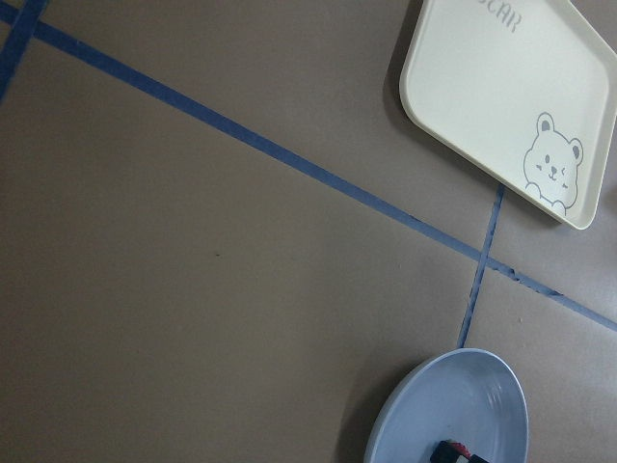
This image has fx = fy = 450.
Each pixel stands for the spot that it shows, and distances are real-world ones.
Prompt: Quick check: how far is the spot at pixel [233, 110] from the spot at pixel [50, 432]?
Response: 22.2 cm

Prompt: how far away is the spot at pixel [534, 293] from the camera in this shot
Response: 47.6 cm

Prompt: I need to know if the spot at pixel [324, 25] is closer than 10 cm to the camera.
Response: no

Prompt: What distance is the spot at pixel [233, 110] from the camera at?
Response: 30.1 cm

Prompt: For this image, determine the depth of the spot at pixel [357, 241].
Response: 35.5 cm

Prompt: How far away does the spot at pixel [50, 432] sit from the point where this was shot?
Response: 25.1 cm

